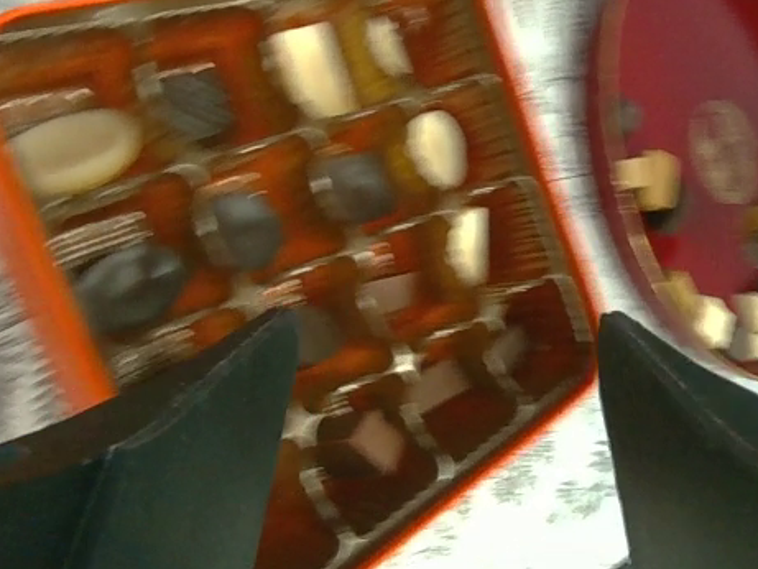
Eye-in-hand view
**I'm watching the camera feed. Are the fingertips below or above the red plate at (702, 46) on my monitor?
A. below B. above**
A

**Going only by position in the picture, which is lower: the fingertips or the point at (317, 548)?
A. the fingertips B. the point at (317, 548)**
B

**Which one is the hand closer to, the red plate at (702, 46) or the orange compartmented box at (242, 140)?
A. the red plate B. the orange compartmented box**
B

